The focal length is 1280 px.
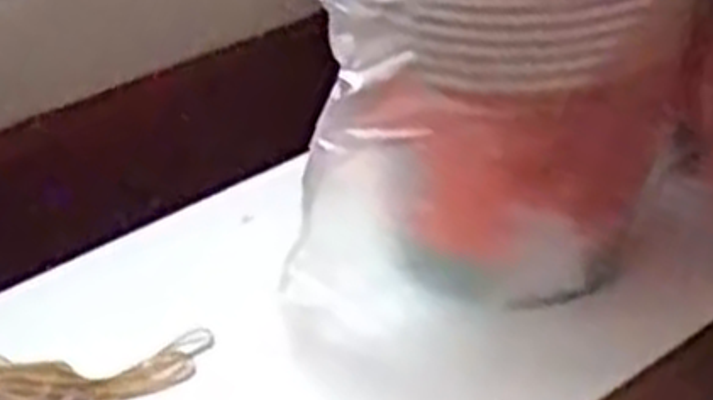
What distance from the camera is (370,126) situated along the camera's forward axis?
0.607 metres

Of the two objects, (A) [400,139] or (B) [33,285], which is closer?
(A) [400,139]

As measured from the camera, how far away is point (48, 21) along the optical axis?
112.1 centimetres

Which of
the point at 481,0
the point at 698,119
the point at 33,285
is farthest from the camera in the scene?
the point at 33,285

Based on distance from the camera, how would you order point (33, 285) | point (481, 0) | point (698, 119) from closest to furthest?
1. point (481, 0)
2. point (698, 119)
3. point (33, 285)

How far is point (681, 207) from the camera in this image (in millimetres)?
655

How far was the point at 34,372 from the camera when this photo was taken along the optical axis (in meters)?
0.626

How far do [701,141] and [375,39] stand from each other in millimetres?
173

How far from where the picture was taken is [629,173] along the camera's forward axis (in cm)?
64.0

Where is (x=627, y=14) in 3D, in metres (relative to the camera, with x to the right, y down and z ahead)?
(0.124, -0.085, 0.598)

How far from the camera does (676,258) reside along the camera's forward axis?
665 millimetres

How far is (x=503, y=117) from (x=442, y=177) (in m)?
0.041

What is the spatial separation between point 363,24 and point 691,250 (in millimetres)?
209

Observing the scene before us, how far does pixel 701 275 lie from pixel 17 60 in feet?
2.226

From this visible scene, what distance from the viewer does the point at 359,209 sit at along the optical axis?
0.634 metres

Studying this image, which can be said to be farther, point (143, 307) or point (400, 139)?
point (143, 307)

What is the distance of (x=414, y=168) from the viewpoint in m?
0.620

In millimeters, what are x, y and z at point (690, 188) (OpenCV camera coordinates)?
(166, -5, 651)

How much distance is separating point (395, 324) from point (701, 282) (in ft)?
0.531

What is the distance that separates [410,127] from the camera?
0.609m

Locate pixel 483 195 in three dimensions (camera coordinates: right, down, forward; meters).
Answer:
(0.062, -0.002, 0.627)

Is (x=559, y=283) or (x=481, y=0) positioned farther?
(x=559, y=283)
